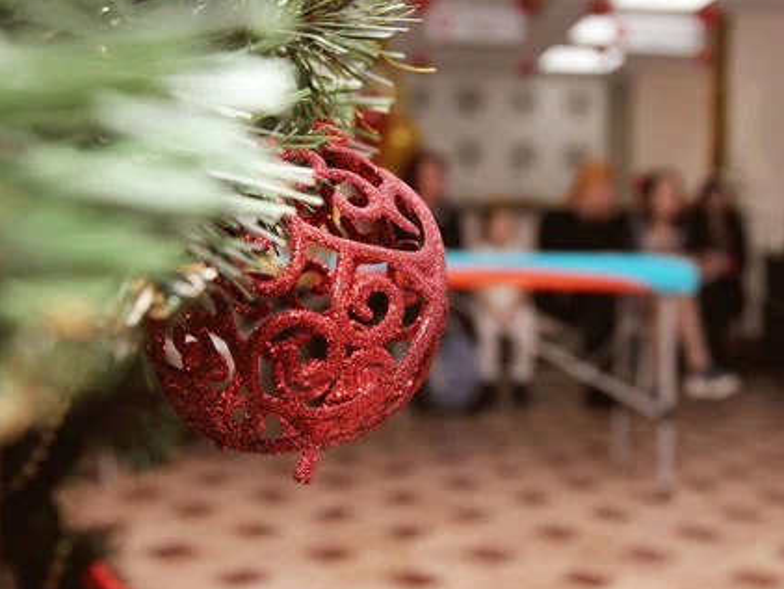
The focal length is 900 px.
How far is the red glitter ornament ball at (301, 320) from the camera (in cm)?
41.9
